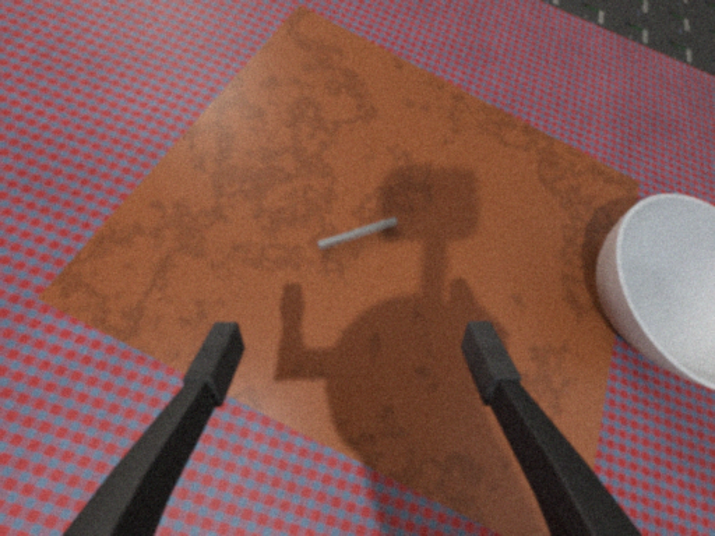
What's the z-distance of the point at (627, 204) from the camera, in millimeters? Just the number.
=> 265
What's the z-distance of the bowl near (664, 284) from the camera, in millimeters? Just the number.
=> 240
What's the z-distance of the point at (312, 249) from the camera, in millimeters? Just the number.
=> 207
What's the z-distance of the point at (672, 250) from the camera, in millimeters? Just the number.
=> 239
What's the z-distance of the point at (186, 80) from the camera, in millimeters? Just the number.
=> 231
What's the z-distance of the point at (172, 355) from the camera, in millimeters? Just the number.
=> 174
